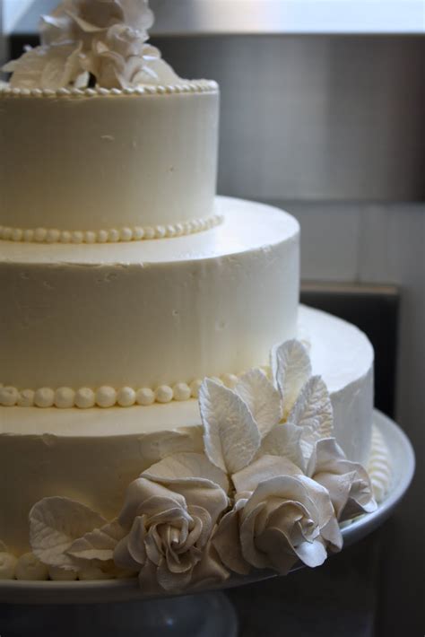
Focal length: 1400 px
I'd like to know the width of the white sugar leaf at pixel (227, 427). Answer in cm. No need to be exact. Don't use digits.
Answer: three centimetres
What does the white sugar leaf at pixel (227, 427) measure lengthwise? Answer in cm. No need to be exact. Don't use digits.
Answer: five centimetres
Could you work out the distance between the white sugar leaf at pixel (227, 427) and the white sugar rose at pixel (173, 523)? Answer in cm. No need to be exact. Don't use digits.
Answer: seven centimetres
Need the white sugar rose at pixel (173, 523)'s length. Answer in cm. No need to be exact. Don't use digits.
Answer: eight centimetres
